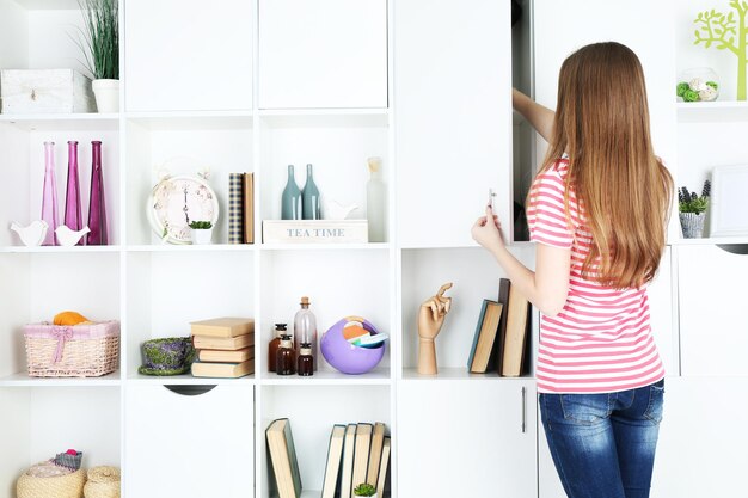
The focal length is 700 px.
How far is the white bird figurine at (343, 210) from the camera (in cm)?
248.5
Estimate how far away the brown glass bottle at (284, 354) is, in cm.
241.8
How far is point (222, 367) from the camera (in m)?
2.36
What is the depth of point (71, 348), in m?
2.42
